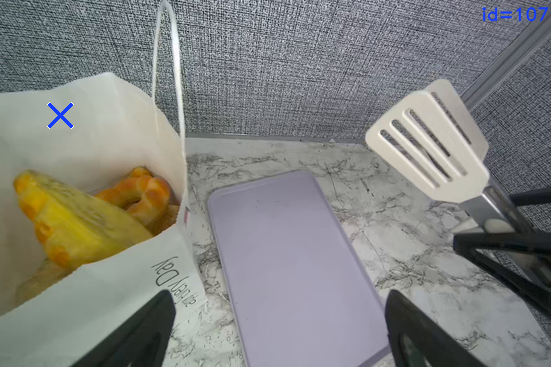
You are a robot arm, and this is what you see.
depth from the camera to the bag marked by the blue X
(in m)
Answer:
0.226m
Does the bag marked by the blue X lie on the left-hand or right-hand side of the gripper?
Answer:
left
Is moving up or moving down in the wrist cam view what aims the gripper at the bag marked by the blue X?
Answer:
up
